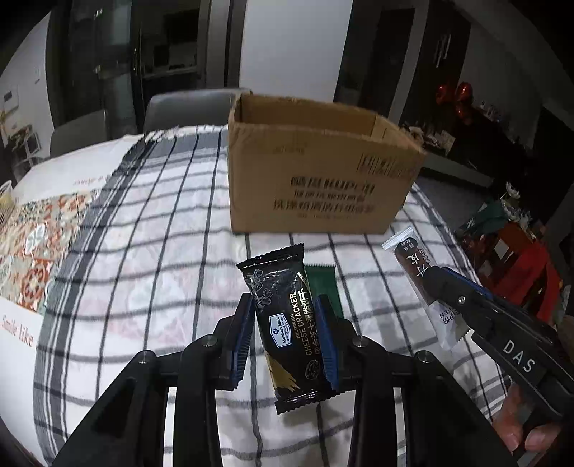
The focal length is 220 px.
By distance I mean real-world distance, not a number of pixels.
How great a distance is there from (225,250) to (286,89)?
4.121 ft

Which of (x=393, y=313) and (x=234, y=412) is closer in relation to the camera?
(x=234, y=412)

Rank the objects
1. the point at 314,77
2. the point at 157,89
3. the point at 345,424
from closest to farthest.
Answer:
the point at 345,424, the point at 314,77, the point at 157,89

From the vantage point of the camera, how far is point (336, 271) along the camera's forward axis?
272mm

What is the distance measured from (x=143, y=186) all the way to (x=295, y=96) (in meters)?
1.17

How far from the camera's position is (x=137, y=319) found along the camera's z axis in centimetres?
19.4

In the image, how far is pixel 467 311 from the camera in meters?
0.09

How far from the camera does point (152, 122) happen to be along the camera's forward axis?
0.54m

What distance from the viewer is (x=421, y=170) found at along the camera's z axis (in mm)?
2164

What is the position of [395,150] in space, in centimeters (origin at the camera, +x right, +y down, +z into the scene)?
(12.2, -10.3, 20.5)

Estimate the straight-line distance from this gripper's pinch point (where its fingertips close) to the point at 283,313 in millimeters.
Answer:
16

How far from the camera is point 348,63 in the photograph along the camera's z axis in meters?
2.44

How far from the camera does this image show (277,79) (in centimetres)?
104.2

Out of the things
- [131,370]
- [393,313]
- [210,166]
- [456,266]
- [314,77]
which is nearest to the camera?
[131,370]

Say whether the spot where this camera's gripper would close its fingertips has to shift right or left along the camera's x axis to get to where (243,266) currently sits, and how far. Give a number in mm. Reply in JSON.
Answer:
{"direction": "left", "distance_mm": 23}

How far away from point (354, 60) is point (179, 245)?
3.70 m

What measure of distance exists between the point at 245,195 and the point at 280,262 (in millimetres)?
139

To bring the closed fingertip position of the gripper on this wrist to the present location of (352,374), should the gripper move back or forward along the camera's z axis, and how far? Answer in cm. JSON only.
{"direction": "back", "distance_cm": 6.5}

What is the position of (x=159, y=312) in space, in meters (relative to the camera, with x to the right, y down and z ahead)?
(-0.136, 0.074, 0.205)

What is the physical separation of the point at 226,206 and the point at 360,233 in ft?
0.68

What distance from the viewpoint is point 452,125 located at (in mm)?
1753

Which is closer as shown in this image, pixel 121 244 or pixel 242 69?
pixel 121 244

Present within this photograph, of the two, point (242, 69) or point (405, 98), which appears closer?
point (242, 69)

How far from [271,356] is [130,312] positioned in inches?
7.52

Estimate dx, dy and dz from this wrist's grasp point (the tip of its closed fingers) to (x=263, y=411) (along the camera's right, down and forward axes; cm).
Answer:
(-1.9, 11.6, 2.6)

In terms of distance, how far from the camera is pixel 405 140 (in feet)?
0.81

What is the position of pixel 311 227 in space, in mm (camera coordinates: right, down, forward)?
(36, -23, 295)
